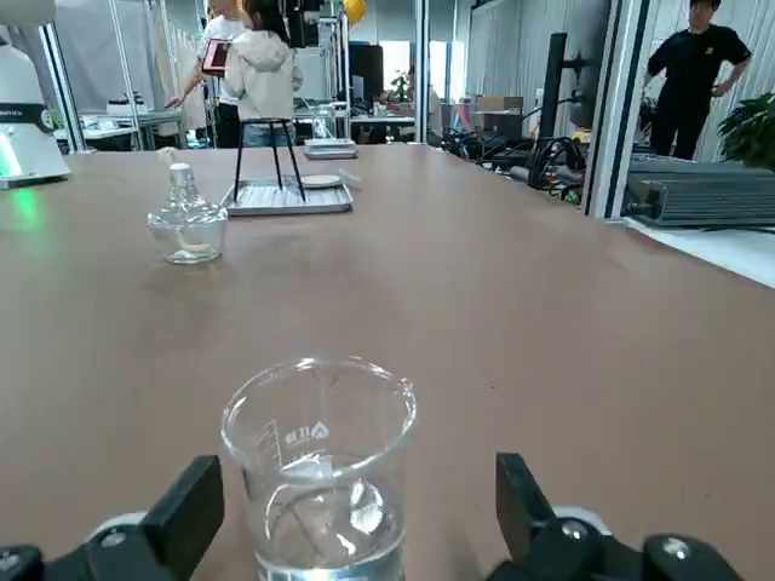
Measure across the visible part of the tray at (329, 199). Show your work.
Physical size ≈ 20.1 cm
Opposite edges: (225, 197), (350, 194)
Size in the image = √((350 - 225)² + (197 - 194)²) = 125 px
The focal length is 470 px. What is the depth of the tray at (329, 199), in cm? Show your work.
Depth = focal length × physical size / size in the image = 470 × 20.1 / 125 = 75.6 cm
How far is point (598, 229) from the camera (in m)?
0.611
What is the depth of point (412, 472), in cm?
21.6
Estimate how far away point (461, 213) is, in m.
0.694
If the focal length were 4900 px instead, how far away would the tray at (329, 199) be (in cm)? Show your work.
Depth = focal length × physical size / size in the image = 4900 × 20.1 / 125 = 787.9 cm
